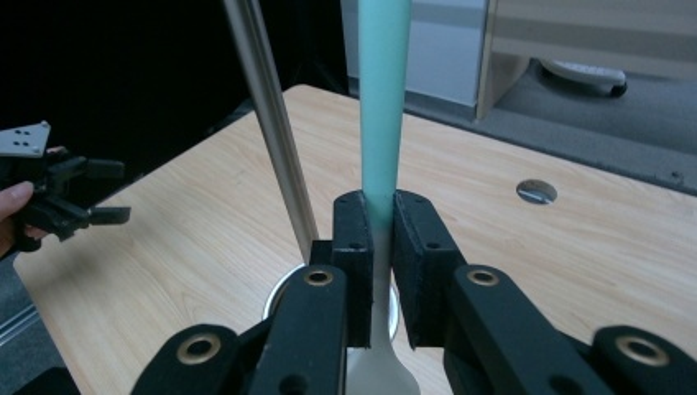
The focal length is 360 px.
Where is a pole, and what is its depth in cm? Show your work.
Location: (272, 124)
Edges: (261, 132), (289, 124)
Size in the image = sqrt((289 - 261)^2 + (132 - 124)^2) = 29 px
Real size: about 1.9 cm
Depth = focal length * real size / size in the image = 360 * 1.9 / 29 = 23.6 cm
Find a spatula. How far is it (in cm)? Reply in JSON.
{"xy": [382, 124], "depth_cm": 8.6}
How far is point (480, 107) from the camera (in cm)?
162.1
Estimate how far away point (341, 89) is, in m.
1.710
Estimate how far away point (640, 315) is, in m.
0.339
